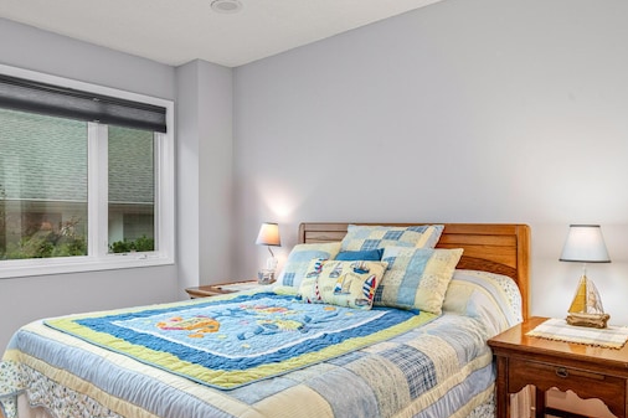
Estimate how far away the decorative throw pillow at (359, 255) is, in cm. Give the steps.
Endpoints: (335, 256), (383, 255)
Physical span ~ 28.8 cm
Apparent span = sqrt((383 - 335)**2 + (256 - 255)**2) = 48 px
Focal length ~ 480 px
Depth = focal length * physical span / apparent span = 480 * 28.8 / 48 = 288.0 cm
